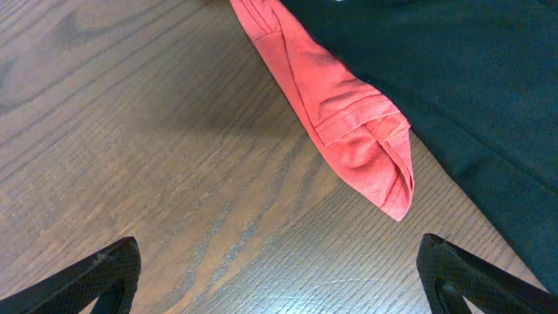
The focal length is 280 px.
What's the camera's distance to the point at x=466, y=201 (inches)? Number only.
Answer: 8.7
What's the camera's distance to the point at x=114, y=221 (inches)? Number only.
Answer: 9.4
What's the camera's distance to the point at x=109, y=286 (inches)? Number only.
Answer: 3.1
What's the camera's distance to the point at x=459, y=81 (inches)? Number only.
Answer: 8.8
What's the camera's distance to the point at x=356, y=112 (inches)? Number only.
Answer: 8.4
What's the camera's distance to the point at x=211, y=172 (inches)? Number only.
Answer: 9.4
